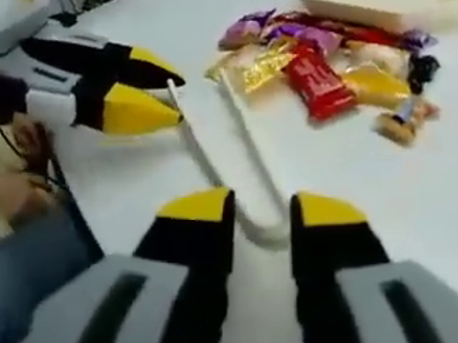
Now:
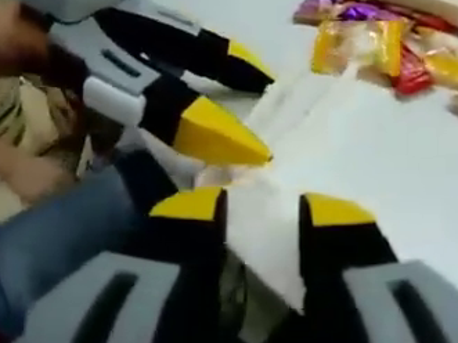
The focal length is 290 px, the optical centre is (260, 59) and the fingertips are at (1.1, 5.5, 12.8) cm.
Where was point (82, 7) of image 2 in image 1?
[8, 40]
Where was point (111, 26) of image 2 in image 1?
[35, 51]
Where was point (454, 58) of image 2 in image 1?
[383, 73]
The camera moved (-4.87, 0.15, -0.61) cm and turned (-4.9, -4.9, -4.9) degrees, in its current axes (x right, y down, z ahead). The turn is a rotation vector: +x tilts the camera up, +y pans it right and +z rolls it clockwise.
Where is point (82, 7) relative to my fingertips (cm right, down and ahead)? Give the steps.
In image 1: (8, 40)
Lens distortion: too large to triangulate
Depth by eye: about 13.3 cm
Right of the camera: about -9.6 cm
Down from the camera: about -2.8 cm
Offset = (right, down, depth) - fingertips = (-9.6, -2.8, 13.3) - (1.1, 5.5, 12.8) = (-10.7, -8.3, 0.5) cm
Between the fingers? no
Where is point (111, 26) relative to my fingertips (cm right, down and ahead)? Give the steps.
In image 1: (35, 51)
Lens distortion: too large to triangulate
Depth by eye: about 17.1 cm
Right of the camera: about -9.7 cm
Down from the camera: about -2.1 cm
Offset = (right, down, depth) - fingertips = (-9.7, -2.1, 17.1) - (1.1, 5.5, 12.8) = (-10.8, -7.6, 4.3) cm
Between the fingers? no
